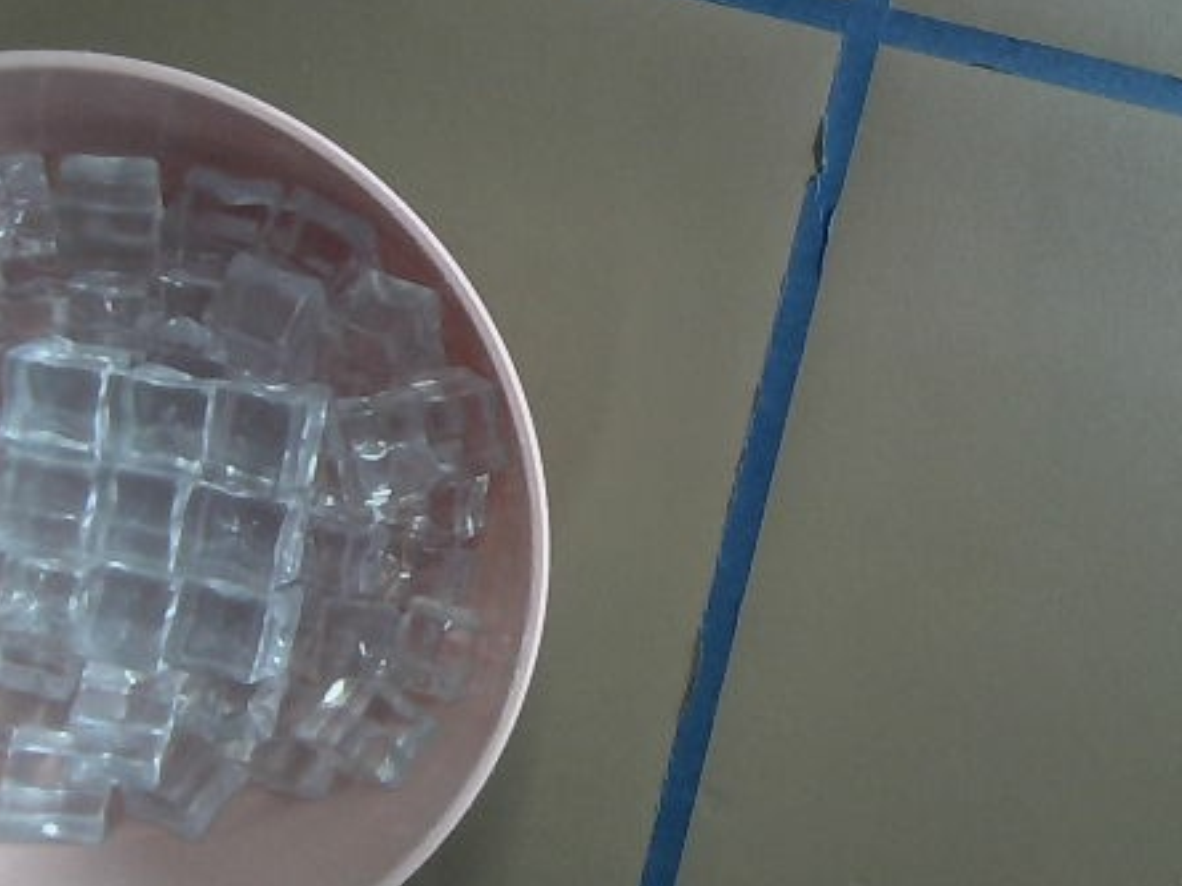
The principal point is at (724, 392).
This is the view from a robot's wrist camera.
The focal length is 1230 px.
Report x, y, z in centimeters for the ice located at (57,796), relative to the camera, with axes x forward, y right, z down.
(30.4, -16.5, 10.0)

